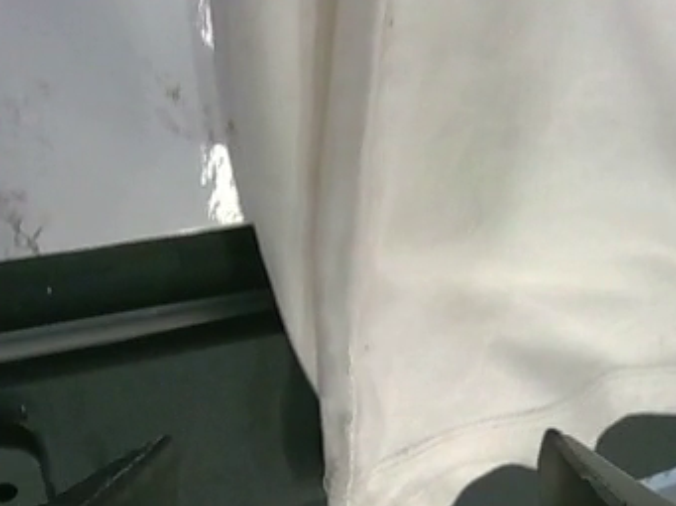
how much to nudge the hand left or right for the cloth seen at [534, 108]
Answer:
Right 4.5 centimetres
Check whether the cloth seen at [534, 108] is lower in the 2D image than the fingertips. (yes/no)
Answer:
No
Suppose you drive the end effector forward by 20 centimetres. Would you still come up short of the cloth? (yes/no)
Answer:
No
